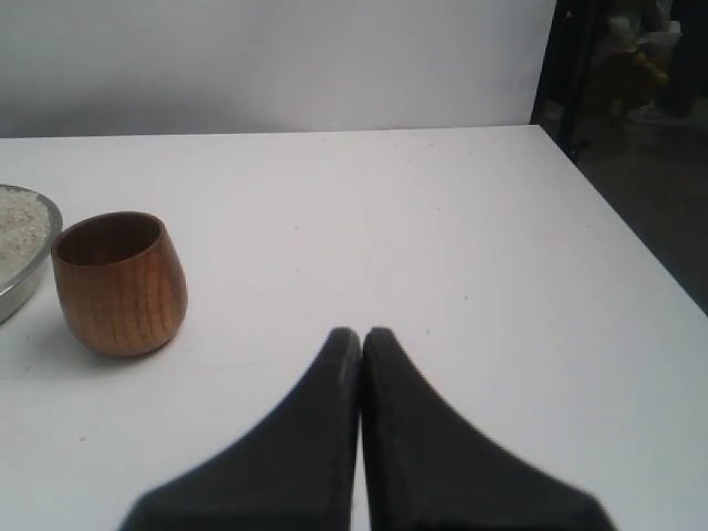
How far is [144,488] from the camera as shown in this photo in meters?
0.287

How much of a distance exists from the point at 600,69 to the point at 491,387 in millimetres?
2804

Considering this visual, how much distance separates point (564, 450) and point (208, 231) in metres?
0.337

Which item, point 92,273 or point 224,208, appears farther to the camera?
point 224,208

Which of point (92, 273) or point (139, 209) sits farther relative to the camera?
point (139, 209)

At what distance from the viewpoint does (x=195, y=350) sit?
0.370 meters

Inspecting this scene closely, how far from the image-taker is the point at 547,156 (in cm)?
62.5

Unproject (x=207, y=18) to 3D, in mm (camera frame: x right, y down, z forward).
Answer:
(-172, -265, 646)

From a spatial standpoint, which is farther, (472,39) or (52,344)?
(472,39)

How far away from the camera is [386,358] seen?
105 millimetres

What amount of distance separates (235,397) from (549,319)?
0.740ft

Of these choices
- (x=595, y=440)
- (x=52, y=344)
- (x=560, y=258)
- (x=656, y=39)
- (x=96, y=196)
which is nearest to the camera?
(x=595, y=440)

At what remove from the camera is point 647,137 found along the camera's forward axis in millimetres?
2439

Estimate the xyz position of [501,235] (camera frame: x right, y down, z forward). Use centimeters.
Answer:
(13.3, -0.7, 48.9)

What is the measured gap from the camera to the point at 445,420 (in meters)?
0.079

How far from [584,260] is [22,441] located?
0.417 metres

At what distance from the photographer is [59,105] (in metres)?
0.710

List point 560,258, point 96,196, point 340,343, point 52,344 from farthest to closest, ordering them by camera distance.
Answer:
point 96,196, point 560,258, point 52,344, point 340,343

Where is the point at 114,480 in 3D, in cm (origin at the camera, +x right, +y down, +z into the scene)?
(-12.6, 12.5, 29.0)

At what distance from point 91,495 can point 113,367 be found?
3.55 inches

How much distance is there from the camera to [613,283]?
0.429 m

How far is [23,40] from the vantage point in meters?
0.664

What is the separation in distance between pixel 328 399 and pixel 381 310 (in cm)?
31.9
